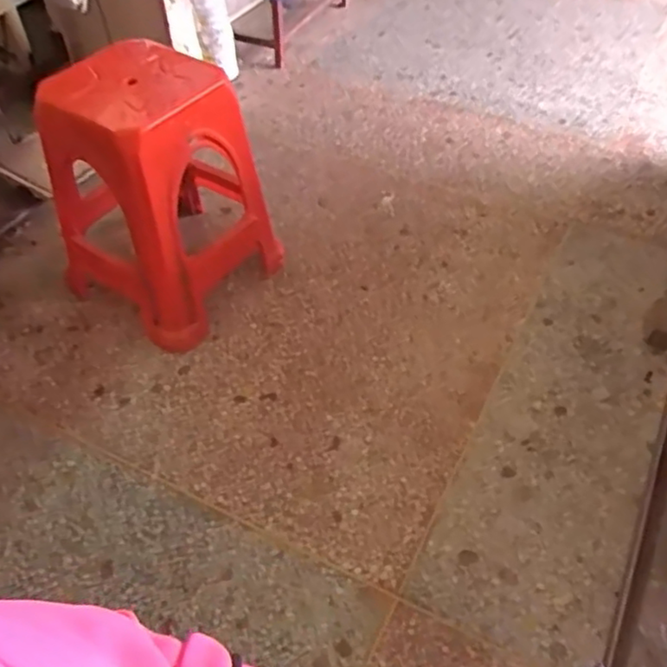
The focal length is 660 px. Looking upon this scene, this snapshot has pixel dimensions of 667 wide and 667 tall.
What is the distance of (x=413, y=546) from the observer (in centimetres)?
121.7

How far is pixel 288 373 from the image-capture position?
4.982ft

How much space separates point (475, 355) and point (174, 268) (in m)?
0.725

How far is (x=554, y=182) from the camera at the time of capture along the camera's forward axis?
1914 millimetres

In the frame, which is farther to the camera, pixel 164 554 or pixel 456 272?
pixel 456 272

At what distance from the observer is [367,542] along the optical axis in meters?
1.229

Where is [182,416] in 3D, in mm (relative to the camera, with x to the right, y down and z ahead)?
(-333, 182, 1458)

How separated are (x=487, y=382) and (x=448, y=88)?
1.370 m

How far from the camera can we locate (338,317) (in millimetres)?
1634

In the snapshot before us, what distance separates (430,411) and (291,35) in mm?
1932

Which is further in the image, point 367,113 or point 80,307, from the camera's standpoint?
point 367,113

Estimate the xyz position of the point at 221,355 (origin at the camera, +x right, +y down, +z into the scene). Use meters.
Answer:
(-0.265, 0.053, 1.574)

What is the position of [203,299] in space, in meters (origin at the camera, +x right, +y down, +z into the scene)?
(-0.316, -0.082, 1.616)

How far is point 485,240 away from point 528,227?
0.406 ft

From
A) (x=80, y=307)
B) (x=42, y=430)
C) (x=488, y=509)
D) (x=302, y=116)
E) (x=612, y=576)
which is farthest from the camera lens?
(x=302, y=116)

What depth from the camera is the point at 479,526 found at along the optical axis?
4.042ft

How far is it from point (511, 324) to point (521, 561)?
1.885 ft

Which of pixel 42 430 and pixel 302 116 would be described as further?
pixel 302 116

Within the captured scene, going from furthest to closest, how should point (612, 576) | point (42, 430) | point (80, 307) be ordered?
point (80, 307), point (42, 430), point (612, 576)

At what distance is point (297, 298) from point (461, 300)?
40.9 cm

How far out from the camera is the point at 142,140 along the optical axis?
1.289 meters

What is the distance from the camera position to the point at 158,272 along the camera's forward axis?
1.574 meters

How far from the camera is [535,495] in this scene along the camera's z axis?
4.181 feet
